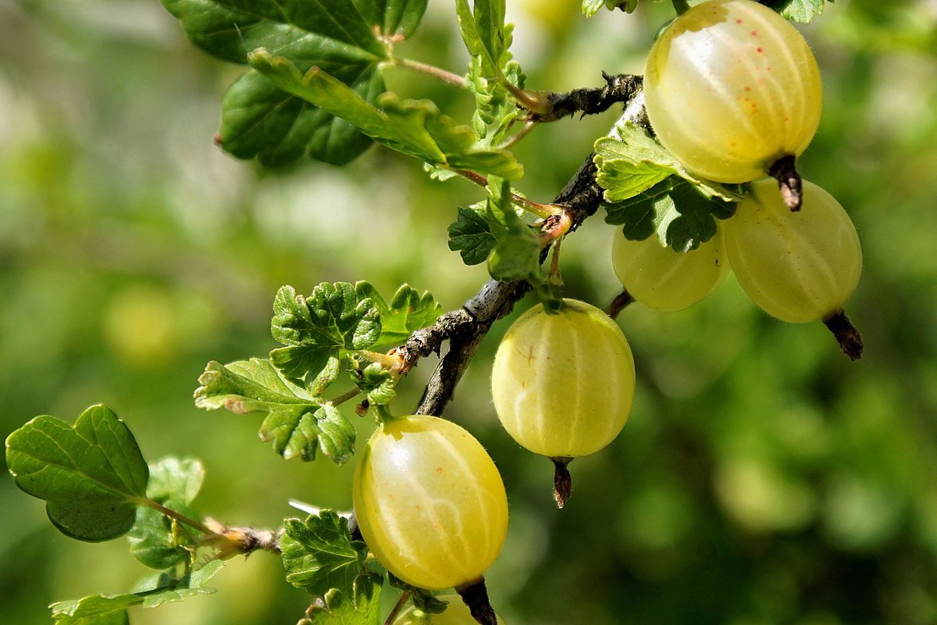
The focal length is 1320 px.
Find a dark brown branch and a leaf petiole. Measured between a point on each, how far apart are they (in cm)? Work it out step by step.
Dark brown branch: pixel (496, 294), depth ≈ 14.1 cm
Leaf petiole: pixel (517, 198), depth ≈ 14.0 cm
Difference across the image ≈ 1.0 cm
Depth difference = 14.1 - 14.0 = 0.1 cm
Distance = √(difference across the image² + depth difference²) = √(1.0² + 0.1²) = 1.0 cm
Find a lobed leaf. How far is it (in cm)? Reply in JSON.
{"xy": [390, 119], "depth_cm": 12.6}
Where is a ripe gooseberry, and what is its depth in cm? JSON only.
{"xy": [429, 501], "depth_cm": 13.0}
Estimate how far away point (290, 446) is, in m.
0.129
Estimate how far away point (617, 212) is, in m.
0.139
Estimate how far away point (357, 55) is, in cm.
15.8
